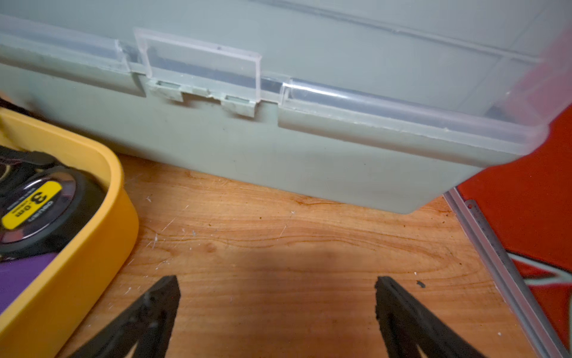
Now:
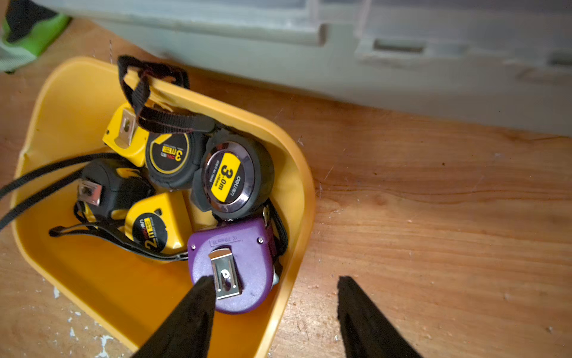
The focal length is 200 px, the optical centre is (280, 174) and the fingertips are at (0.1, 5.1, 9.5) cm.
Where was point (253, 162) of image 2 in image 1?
[77, 187]
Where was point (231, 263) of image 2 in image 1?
out of view
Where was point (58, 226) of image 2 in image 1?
out of view
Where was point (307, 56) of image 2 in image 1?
[140, 106]
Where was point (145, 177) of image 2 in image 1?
out of view
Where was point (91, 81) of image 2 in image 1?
out of view
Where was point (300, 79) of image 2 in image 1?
[149, 138]
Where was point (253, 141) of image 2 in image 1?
[90, 179]
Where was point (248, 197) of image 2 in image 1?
[49, 223]
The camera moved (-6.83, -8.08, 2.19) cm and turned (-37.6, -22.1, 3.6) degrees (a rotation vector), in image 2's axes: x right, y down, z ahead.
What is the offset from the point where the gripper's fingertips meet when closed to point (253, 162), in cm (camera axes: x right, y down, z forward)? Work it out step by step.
In image 1: (77, 187)
Lens distortion: small
Corrected for the turn = (77, 187) rotated by (37.6, 22.1, -3.6) degrees = (174, 65)
Disparity in y = 65 - 162 = -97 px
Pixels from centre = 65 - 174 = -109 px
Depth = (focal length × move down - pixels from centre × move ahead) / disparity = (200 × (-8.08) - (-109) × 2.19) / (-97) = (-1616 - (-238.71)) / (-97) = -1377.29 / (-97) = 14.2 cm
Right of the camera = (x - centre x) × depth / focal length = (253 - 280) × 14.2 / 200 = -1.9 cm
Down from the camera = (y - centre y) × depth / focal length = (162 - 174) × 14.2 / 200 = -0.9 cm
From the fingertips = (right, down, depth) - fingertips = (-1.9, -0.9, 14.2) - (0.1, 5.1, 9.5) = (-2.0, -6.0, 4.7) cm
Is that point where the fingertips would close? no
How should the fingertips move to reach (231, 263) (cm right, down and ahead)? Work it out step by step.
In image 1: out of view, so can't triangulate
Depth ≈ 15.0 cm
Right of the camera ≈ -3.7 cm
Down from the camera ≈ 6.2 cm
From the fingertips = (right, down, depth) - fingertips = (-3.7, 6.2, 15.0) - (0.1, 5.1, 9.5) = (-3.8, 1.1, 5.5) cm
Is that point where the fingertips would close? no
